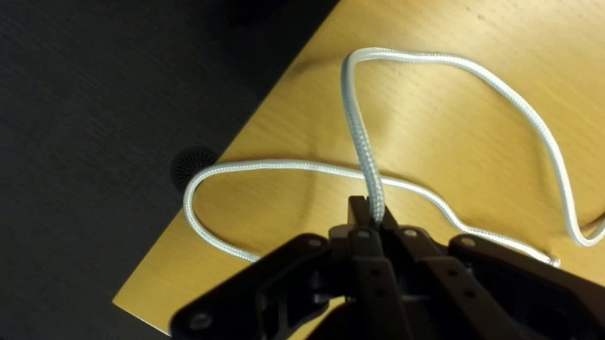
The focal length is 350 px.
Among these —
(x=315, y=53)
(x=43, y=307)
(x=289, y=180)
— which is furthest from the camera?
(x=43, y=307)

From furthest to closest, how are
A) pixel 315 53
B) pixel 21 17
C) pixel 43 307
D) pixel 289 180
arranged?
1. pixel 43 307
2. pixel 21 17
3. pixel 289 180
4. pixel 315 53

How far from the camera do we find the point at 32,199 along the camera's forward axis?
4.596 ft

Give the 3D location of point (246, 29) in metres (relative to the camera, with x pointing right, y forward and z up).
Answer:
(-0.188, 1.135, 0.465)

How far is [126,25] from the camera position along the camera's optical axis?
1.148 meters

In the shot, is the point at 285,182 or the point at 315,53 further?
the point at 285,182

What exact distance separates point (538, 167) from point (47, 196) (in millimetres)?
1666

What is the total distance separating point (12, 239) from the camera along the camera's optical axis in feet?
4.825

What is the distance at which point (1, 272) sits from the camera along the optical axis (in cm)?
153.2

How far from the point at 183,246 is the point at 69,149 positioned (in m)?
1.329

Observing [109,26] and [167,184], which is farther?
[167,184]

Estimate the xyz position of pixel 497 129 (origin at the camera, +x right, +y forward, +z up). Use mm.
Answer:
(129, 232, 29)

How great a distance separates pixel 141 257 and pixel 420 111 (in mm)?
1545

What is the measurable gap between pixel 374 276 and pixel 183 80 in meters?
1.246

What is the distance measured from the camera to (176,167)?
4.381ft

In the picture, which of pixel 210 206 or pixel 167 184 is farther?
pixel 167 184

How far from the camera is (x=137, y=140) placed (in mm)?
1299

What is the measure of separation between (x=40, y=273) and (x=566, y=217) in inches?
75.16

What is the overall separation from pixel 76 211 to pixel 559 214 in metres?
1.620

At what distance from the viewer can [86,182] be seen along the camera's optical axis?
137.2 centimetres

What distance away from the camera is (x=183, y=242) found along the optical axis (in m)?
0.268

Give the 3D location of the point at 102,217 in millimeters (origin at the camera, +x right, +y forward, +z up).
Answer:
(-831, 1427, -187)

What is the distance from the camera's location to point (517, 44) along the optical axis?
213mm
